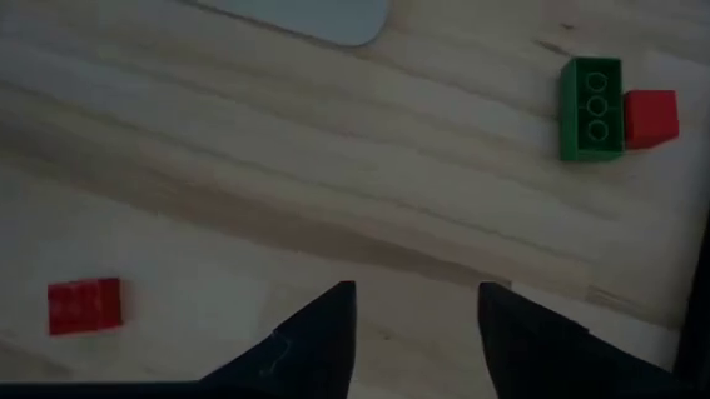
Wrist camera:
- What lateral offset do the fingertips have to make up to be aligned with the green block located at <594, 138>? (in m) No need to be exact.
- right: 0.12 metres
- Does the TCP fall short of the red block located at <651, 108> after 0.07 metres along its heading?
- yes
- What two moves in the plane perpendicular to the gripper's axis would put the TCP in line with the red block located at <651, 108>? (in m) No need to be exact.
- right: 0.16 metres, up: 0.04 metres
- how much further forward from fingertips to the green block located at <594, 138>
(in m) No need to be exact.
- 0.17 metres
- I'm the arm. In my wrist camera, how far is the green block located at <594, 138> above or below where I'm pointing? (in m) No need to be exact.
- up: 0.02 metres
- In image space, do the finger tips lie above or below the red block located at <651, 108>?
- below
